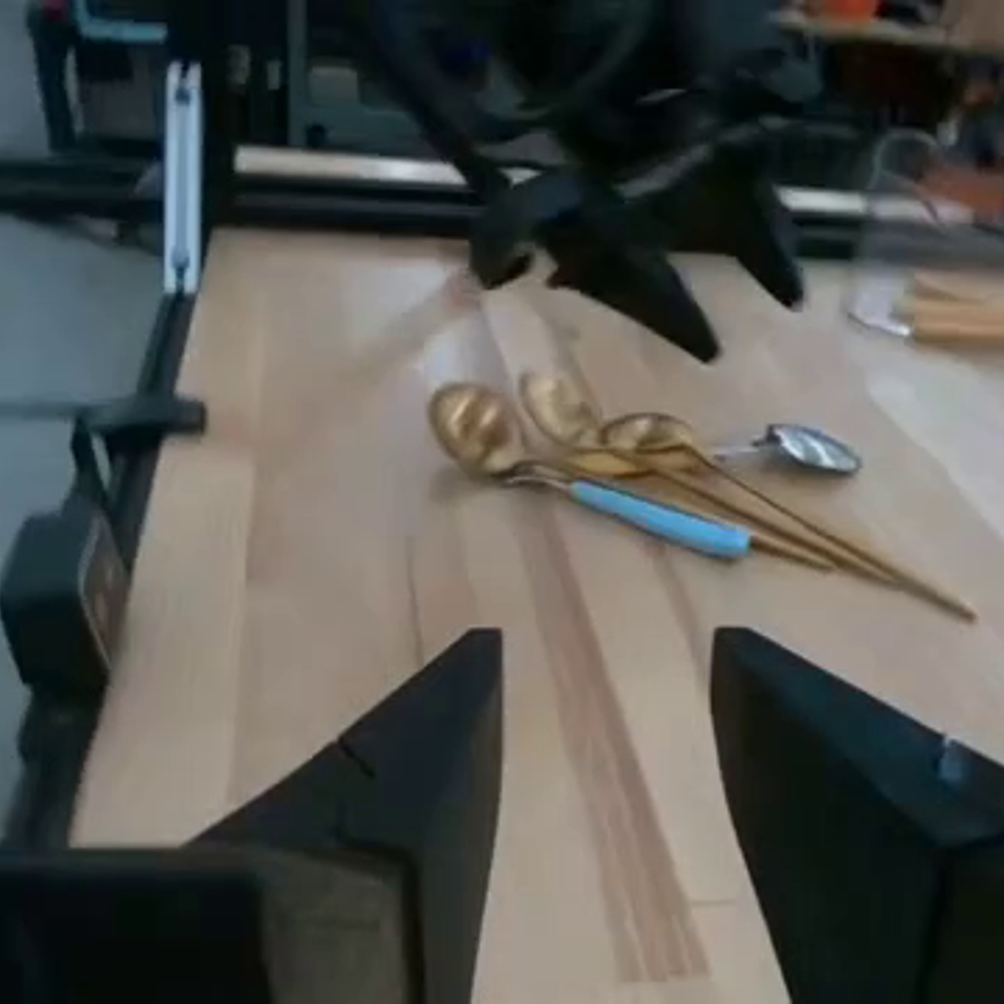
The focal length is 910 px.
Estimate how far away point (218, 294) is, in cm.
57.5
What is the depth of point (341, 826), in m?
0.060
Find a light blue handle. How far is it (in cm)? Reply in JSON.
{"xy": [715, 539], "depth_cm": 41.4}
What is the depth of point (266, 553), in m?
0.381
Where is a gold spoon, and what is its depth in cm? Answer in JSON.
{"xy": [472, 416], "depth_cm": 43.2}
